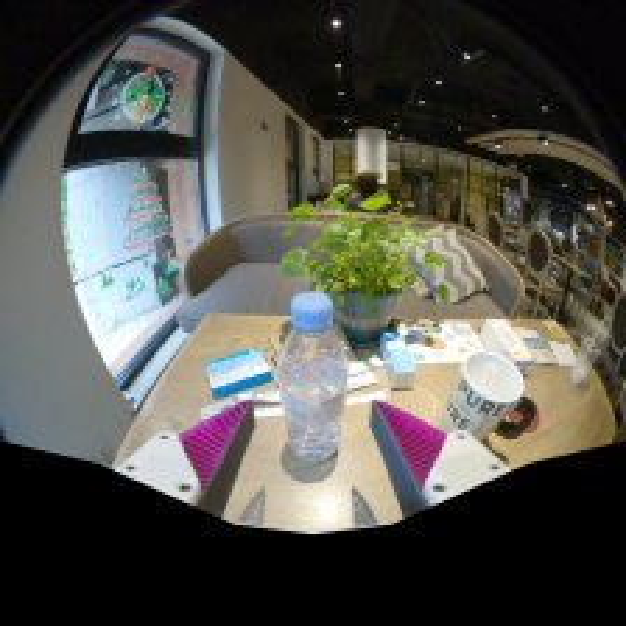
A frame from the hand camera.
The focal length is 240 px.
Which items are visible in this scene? Bottle, mug, potted plant, table, sofa, cushion, window
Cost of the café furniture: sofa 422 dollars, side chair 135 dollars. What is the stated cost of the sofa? The stated cost of the sofa is 422 dollars.
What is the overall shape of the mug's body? Cylindrical
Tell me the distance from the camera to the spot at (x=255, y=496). 22.0 cm
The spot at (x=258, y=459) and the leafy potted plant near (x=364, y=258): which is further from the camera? the leafy potted plant near (x=364, y=258)
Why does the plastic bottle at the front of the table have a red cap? The cap of the plastic bottle is blue, not red.
